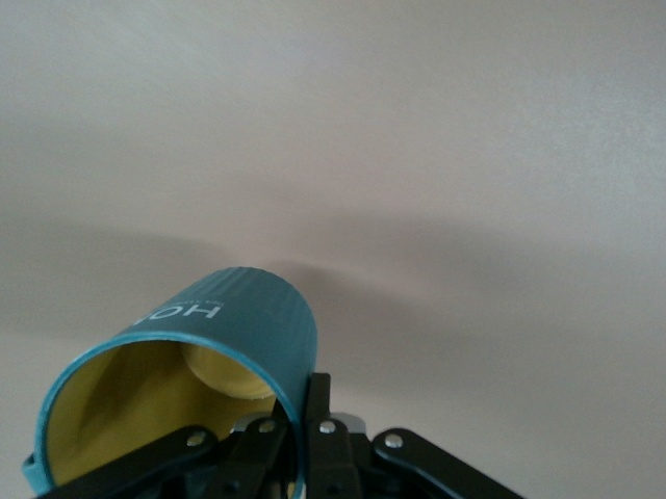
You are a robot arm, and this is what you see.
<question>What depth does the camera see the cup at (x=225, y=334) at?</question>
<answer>123 mm</answer>
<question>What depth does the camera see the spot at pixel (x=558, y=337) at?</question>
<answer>311 mm</answer>
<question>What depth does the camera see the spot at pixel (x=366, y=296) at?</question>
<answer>297 mm</answer>
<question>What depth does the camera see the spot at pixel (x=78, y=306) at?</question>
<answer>292 mm</answer>
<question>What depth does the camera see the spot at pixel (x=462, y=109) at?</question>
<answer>262 mm</answer>
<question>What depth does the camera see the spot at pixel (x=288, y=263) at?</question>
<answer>288 mm</answer>
